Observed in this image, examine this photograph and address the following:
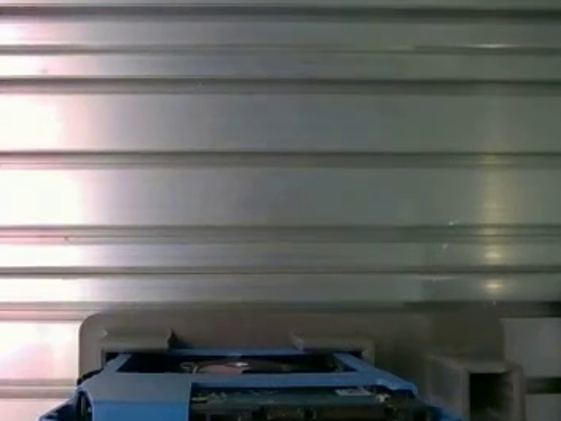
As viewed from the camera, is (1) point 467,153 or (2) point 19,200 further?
(1) point 467,153

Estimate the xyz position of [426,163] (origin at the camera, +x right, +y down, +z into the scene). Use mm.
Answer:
(77, -25, 345)

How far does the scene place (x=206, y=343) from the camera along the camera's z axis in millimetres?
317

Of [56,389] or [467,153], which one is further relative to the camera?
[467,153]

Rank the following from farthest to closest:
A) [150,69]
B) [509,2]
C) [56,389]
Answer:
[509,2], [150,69], [56,389]

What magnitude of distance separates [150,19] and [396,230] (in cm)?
17.2

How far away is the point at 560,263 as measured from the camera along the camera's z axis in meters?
0.349

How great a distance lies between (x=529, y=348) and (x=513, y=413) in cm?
5.8

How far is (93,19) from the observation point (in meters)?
0.330

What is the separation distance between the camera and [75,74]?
327 millimetres

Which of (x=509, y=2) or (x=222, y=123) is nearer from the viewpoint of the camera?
(x=222, y=123)

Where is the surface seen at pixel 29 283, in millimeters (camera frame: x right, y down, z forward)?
(-130, 37, 314)

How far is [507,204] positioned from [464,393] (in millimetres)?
110

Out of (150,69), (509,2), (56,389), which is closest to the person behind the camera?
(56,389)

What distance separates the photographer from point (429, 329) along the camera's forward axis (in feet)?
1.093

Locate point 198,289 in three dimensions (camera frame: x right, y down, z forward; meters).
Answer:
(-0.043, 0.041, 0.324)

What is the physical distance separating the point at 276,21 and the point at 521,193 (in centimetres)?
16.0

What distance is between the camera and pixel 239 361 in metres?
0.272

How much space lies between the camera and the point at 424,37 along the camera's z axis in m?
0.351

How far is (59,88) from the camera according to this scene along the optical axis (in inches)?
12.80

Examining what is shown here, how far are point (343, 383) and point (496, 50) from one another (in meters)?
0.226

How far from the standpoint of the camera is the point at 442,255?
342mm

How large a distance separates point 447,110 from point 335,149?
0.064 m
